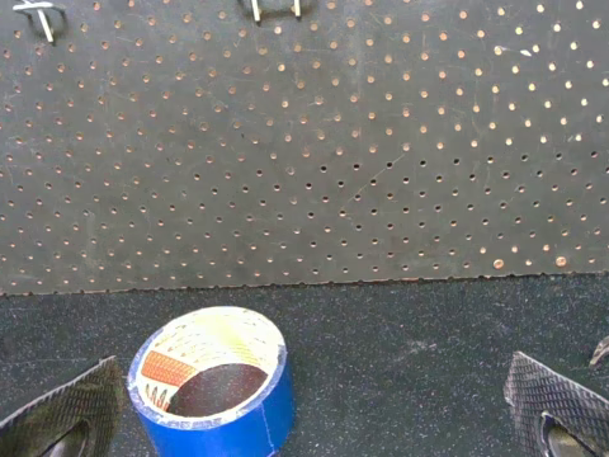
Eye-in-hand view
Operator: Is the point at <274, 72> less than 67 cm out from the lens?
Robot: yep
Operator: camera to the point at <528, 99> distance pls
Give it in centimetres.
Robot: It's about 29.5 cm away.
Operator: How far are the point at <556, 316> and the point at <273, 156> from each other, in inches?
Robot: It comes to 9.9 in.
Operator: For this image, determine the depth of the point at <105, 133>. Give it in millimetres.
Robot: Maybe 339 mm.
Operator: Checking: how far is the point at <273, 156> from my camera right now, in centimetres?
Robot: 33.4 cm, roughly.
